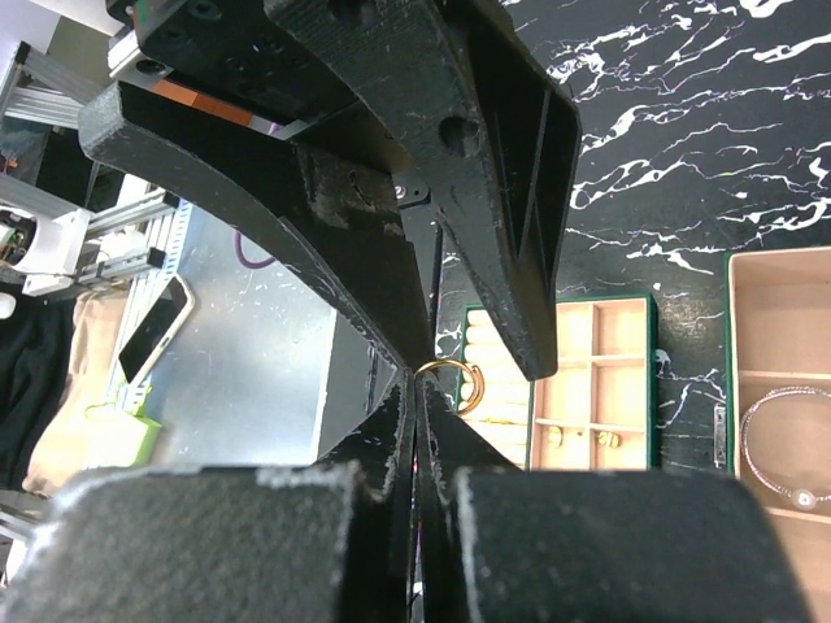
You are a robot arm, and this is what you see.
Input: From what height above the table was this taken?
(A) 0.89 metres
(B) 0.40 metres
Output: (B) 0.40 metres
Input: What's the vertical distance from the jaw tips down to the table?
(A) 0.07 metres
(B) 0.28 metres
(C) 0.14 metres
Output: (B) 0.28 metres
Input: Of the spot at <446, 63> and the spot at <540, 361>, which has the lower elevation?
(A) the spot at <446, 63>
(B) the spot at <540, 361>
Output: (B) the spot at <540, 361>
